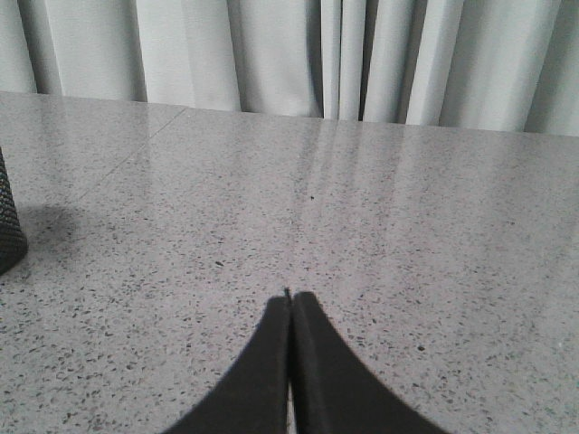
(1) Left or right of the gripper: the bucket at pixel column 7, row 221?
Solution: left
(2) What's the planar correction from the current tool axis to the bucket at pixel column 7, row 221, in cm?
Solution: left: 16.4 / down: 2.8
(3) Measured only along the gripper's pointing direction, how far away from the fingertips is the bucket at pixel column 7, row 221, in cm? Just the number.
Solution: 14.3
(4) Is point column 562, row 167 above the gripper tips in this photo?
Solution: yes
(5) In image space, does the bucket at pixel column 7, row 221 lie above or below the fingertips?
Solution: above
